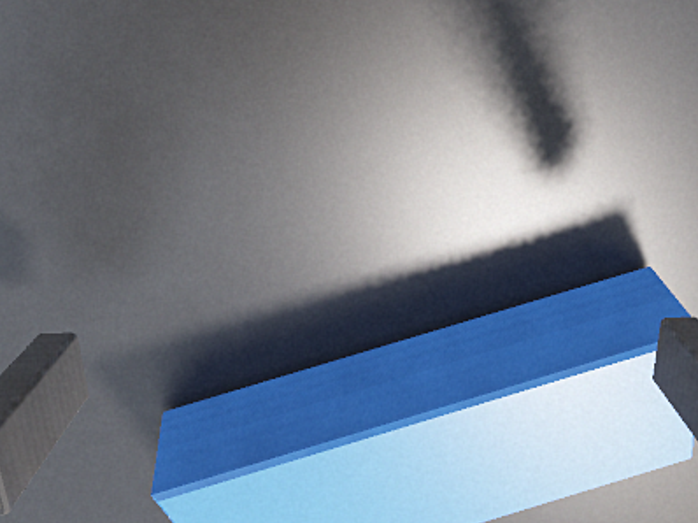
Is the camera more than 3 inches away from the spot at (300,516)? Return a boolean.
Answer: True
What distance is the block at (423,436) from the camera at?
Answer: 6 inches.
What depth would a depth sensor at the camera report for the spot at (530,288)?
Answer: 6 inches.
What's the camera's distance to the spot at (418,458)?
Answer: 6 inches.
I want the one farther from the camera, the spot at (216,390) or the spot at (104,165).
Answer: The spot at (216,390).
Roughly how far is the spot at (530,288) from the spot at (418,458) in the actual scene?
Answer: 2 inches.
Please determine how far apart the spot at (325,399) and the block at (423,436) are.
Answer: 1 inch.
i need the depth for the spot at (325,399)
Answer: 6 inches.
